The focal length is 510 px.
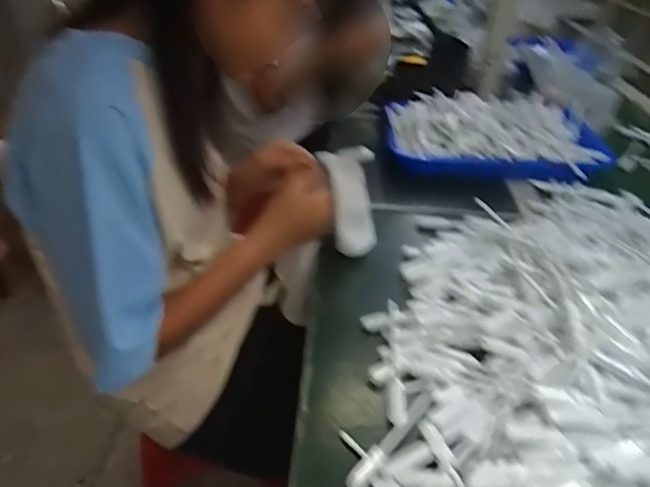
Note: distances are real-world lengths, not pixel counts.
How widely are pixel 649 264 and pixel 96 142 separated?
0.595 metres

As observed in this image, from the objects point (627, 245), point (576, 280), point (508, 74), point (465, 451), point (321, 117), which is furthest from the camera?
point (321, 117)

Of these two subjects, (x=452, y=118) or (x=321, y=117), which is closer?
(x=452, y=118)

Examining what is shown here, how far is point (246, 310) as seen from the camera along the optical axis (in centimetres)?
77.3

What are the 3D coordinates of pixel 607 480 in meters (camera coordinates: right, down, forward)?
(0.209, 0.175, 0.380)

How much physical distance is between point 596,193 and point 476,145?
0.658ft

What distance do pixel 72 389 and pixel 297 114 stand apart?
38.71 inches

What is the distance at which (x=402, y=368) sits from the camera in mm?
513

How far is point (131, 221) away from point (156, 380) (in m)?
0.267

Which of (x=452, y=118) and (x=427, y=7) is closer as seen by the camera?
(x=452, y=118)

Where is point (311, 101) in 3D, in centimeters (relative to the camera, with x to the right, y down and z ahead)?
(-3.5, -37.7, 136.5)

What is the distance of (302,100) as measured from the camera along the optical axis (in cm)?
135.4

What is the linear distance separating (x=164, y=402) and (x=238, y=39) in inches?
19.38

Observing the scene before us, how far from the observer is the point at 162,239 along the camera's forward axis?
0.585 metres

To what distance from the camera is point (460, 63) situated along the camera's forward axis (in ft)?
3.572

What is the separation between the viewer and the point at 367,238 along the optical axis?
0.670 m

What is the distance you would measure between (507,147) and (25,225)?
0.698m

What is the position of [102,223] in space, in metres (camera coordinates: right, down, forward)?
(-0.232, -0.021, 0.534)

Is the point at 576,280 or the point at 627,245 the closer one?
the point at 576,280

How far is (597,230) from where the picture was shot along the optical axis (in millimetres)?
667

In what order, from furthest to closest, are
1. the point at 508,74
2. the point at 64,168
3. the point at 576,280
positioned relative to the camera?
the point at 508,74 > the point at 576,280 > the point at 64,168

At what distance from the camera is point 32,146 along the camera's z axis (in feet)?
1.463

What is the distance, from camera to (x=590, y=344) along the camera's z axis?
1.519 ft
